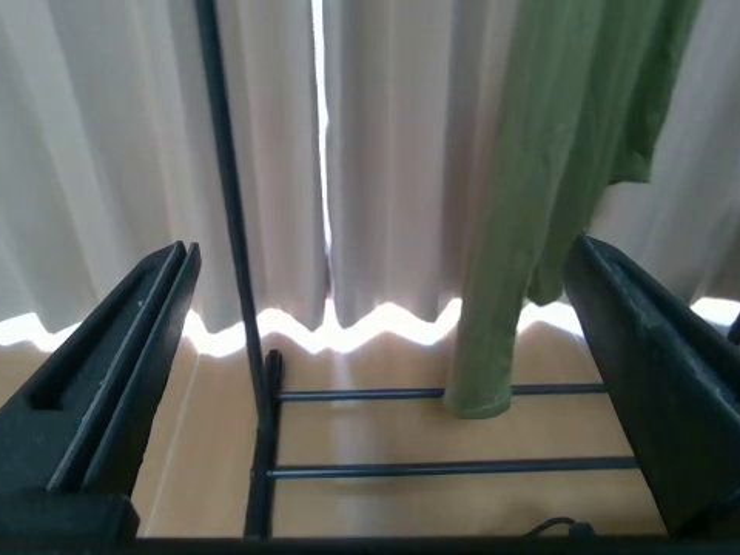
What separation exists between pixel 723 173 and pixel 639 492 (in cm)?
59.2

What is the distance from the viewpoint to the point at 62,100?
2.602ft

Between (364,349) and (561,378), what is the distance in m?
0.396

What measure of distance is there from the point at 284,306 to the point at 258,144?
0.371 metres

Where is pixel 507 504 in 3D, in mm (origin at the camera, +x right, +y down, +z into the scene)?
(218, 363, 809)

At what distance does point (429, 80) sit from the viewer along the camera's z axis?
81.1 centimetres

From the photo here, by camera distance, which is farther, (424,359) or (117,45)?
(424,359)

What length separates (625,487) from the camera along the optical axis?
836 millimetres

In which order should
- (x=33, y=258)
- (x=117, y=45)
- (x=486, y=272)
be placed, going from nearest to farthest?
(x=486, y=272), (x=117, y=45), (x=33, y=258)

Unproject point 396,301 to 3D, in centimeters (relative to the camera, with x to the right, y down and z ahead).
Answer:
(5.4, 4.9, 107.5)

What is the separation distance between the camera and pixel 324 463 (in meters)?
0.847

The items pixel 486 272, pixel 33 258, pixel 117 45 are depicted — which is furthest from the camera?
pixel 33 258

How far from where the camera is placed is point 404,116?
0.839m

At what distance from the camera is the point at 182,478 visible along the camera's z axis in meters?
0.815

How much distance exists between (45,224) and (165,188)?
0.263 meters

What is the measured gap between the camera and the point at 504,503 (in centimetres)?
81.1

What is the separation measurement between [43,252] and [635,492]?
1.174 metres

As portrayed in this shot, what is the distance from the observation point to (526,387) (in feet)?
3.202

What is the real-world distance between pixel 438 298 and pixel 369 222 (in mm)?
242

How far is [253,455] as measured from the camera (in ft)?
2.787

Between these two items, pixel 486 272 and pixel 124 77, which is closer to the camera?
pixel 486 272

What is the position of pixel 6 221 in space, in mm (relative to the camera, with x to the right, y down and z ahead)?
(-707, -110, 925)

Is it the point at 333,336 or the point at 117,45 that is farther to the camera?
the point at 333,336
